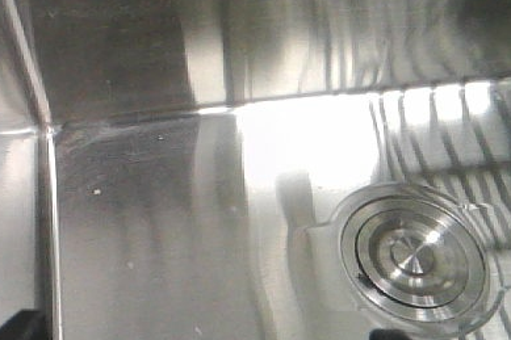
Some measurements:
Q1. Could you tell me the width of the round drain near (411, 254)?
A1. The real-world width of the round drain near (411, 254) is close to 11.3 cm.

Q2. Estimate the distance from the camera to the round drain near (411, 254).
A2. Relative to the camera, the round drain near (411, 254) sits at a depth of 50.6 cm.

